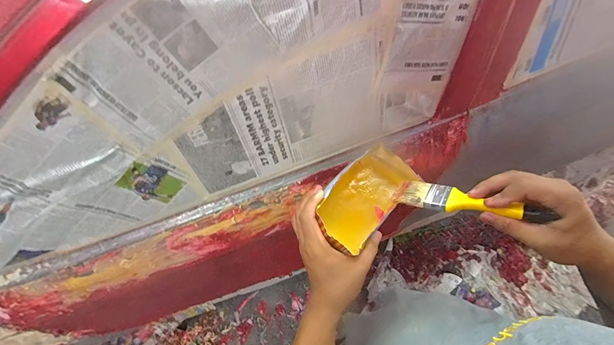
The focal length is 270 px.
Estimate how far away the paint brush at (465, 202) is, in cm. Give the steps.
Edge pixels: (395, 192), (560, 216)
Real span across the line of sight ≈ 21.9 cm
Apparent span = √((560 − 395)² + (216 − 192)²) = 167 px
Depth = focal length × real span ÷ apparent span = 270 × 21.9 ÷ 167 = 35.4 cm
